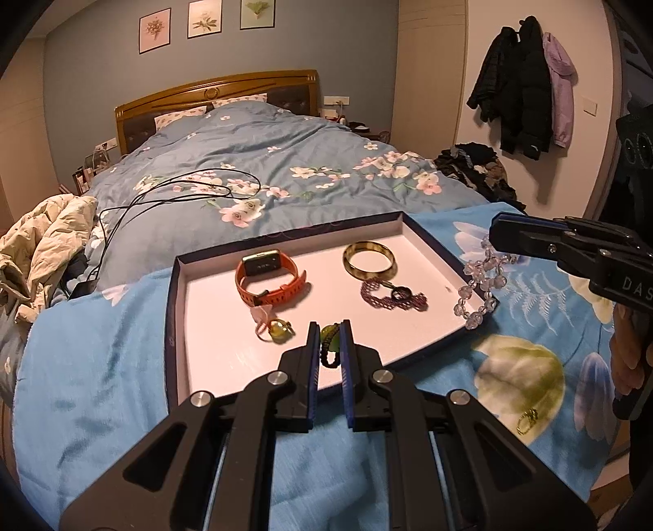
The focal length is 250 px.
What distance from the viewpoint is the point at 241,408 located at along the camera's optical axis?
0.063 m

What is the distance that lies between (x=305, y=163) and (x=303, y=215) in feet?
1.515

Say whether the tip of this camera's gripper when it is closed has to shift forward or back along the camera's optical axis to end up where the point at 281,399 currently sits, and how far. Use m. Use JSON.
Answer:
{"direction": "back", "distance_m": 0.058}

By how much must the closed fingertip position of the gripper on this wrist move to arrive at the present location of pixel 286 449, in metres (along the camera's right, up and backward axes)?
(-0.029, -0.095, -0.009)

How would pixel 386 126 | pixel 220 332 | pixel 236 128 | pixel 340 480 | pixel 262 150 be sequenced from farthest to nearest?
pixel 386 126 > pixel 236 128 > pixel 262 150 > pixel 220 332 > pixel 340 480

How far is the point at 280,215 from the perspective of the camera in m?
0.564

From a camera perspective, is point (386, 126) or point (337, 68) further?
point (386, 126)

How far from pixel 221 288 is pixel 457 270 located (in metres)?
0.264

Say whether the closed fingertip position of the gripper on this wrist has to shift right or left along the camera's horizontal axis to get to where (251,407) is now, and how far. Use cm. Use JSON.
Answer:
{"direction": "left", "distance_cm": 2.2}

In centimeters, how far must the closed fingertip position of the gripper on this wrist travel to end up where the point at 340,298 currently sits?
12.2

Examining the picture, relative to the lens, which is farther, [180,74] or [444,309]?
[180,74]

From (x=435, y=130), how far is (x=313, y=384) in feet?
7.674

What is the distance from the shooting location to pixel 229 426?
64mm

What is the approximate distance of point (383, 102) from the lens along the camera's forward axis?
218.7cm

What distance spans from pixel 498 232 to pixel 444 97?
2188 mm

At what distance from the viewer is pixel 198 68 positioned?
1.405 m

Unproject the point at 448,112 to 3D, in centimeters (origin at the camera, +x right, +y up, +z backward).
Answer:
(99.3, 124.4, -162.4)

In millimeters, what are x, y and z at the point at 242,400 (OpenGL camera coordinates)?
(-26, -42, -66)

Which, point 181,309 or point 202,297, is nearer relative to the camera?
point 181,309

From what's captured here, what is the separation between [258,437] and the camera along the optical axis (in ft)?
0.172

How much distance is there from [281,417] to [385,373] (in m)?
0.039

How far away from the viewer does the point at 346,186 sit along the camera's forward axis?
721mm

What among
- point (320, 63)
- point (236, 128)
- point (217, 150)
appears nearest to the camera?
point (217, 150)

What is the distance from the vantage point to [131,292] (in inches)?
9.15

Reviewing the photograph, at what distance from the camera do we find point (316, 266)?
0.287 meters

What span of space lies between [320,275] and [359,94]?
97.24 inches

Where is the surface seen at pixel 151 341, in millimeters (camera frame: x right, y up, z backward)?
(-173, -76, -194)
